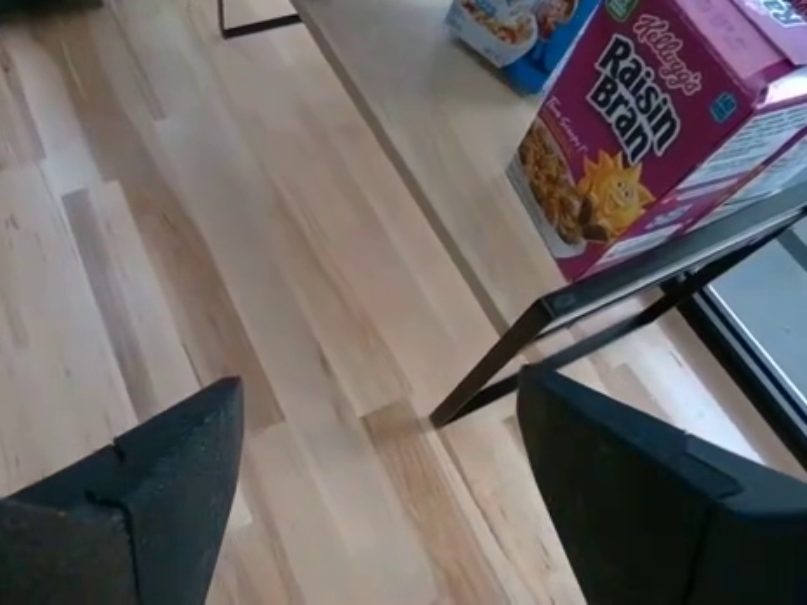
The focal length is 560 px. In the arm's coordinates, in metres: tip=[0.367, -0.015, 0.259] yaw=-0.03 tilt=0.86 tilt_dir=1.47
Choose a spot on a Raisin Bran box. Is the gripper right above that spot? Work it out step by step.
Raisin Bran box: pixel (705, 73)
Spot straight below the gripper: (314, 531)
Gap right in the image ≈ 0.108 m
Gap up in the image ≈ 0.108 m
Image right, in the arm's axes = (cos(yaw), sin(yaw)) = (cos(-0.03), sin(-0.03)) = (1.000, -0.030)
Image up, in the arm's axes = (-sin(yaw), cos(yaw)) = (0.030, 1.000)
Move = gap right × image right + gap up × image up = 0.108 × (1.000, -0.030) + 0.108 × (0.030, 1.000) = (0.111, 0.105) m
New position = tip + move = (0.367, -0.015) + (0.111, 0.105) = (0.478, 0.090) m
Length of the move = √(0.111² + 0.105²) = 0.153 m
Lined up (within 0.02 m)? 0.153 ≥ 0.02, so no
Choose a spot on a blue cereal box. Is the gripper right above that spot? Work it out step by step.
Blue cereal box: pixel (519, 19)
Spot straight below the gripper: (314, 531)
Gap right in the image ≈ 0.094 m
Gap up in the image ≈ 0.231 m
Image right, in the arm's axes = (cos(yaw), sin(yaw)) = (cos(-0.03), sin(-0.03)) = (1.000, -0.030)
Image up, in the arm's axes = (-sin(yaw), cos(yaw)) = (0.030, 1.000)
Move = gap right × image right + gap up × image up = 0.094 × (1.000, -0.030) + 0.231 × (0.030, 1.000) = (0.101, 0.228) m
New position = tip + move = (0.367, -0.015) + (0.101, 0.228) = (0.468, 0.213) m
Length of the move = √(0.101² + 0.228²) = 0.249 m
Lined up (within 0.02 m)? 0.249 ≥ 0.02, so no
